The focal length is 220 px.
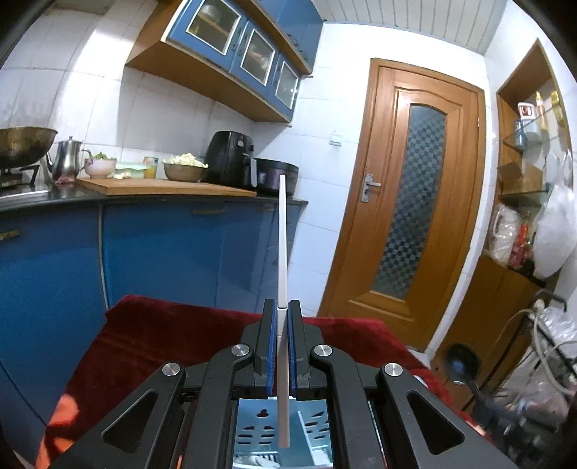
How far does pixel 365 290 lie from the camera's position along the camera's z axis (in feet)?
4.573

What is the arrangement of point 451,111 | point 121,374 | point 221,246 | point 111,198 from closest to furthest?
1. point 121,374
2. point 111,198
3. point 221,246
4. point 451,111

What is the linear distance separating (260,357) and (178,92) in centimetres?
125.9

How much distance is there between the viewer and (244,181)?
1.082 m

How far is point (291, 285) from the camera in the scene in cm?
159.3

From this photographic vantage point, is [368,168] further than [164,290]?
Yes

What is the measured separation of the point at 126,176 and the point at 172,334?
0.637 m

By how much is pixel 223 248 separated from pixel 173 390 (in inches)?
31.90

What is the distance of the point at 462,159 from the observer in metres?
1.047

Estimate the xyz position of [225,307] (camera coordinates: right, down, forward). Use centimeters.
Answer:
(-28.3, 32.4, 94.1)

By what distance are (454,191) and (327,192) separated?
2.743 ft

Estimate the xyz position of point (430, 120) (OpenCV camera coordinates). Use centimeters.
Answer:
(91.4, -74.8, 110.4)

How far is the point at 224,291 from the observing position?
35.45 inches

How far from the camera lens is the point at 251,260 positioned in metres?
1.059

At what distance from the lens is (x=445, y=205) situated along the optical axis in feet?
3.727

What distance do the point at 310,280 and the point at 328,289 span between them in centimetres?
14.0

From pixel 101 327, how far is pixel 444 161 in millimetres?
1753

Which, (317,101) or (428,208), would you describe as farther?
(317,101)

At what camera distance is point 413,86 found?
1.096 metres

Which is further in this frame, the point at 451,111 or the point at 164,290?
the point at 451,111

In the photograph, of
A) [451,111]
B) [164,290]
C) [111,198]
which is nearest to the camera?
[111,198]

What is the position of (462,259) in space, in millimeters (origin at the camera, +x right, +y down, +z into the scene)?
(1104, 141, 1107)

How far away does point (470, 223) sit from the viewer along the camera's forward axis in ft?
3.508
